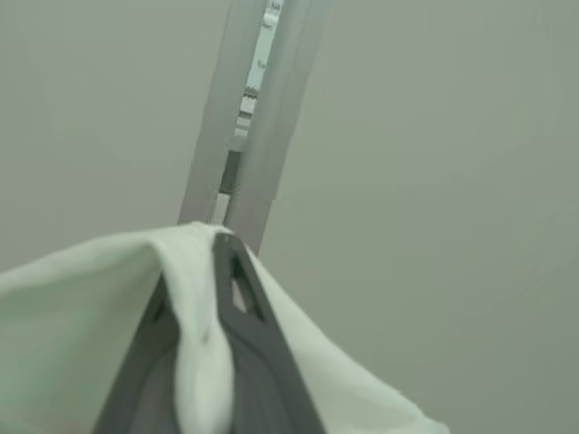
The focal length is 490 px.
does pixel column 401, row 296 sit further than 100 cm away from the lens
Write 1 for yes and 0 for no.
0
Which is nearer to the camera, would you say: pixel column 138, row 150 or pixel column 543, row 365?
Pixel column 138, row 150
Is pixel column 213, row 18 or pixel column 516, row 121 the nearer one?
Pixel column 213, row 18
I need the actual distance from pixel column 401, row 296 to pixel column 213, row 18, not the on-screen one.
32.7 cm
